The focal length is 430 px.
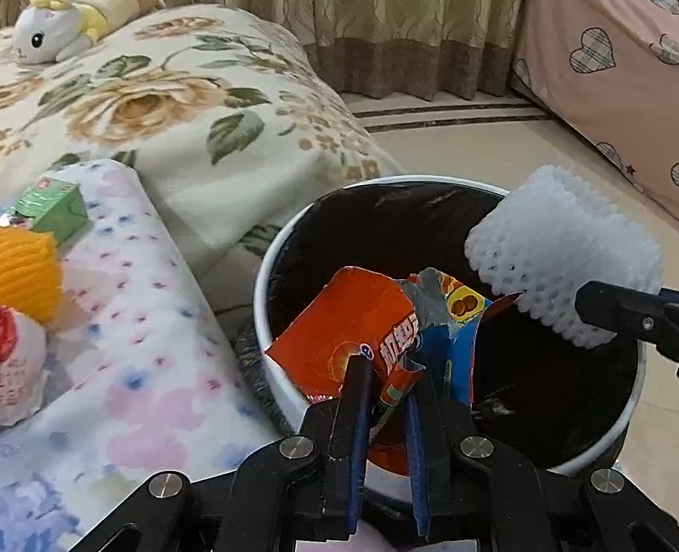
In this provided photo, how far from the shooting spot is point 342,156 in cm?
44.0

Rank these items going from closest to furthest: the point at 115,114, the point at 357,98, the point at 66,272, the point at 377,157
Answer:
the point at 66,272
the point at 115,114
the point at 377,157
the point at 357,98

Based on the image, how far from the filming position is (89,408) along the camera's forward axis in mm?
179

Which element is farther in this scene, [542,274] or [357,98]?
[357,98]

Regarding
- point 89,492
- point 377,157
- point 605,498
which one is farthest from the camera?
point 377,157

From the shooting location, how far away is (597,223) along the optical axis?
148 mm

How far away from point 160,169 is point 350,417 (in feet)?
1.211

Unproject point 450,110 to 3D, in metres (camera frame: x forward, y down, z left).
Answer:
(1.600, -0.672, -0.442)

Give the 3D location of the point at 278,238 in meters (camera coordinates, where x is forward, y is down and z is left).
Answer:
(0.219, -0.019, 0.031)

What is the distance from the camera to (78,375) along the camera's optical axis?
0.647 ft

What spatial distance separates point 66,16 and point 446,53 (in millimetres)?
1465

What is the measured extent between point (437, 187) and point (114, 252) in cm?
22.2

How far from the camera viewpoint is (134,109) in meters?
0.389

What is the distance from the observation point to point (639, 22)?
39.46 inches

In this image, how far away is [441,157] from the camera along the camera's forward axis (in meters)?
1.328

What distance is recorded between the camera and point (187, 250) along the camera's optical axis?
0.403 meters

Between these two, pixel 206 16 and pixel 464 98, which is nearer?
pixel 206 16

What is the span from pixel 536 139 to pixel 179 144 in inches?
58.24

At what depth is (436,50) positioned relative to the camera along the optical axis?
58.71 inches

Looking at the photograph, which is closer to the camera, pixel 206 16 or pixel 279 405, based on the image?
pixel 279 405

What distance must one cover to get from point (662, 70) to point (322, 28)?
3.927 feet

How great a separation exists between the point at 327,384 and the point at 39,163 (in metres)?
0.417

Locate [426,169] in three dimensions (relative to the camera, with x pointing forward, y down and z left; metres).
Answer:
(1.268, -0.328, -0.264)
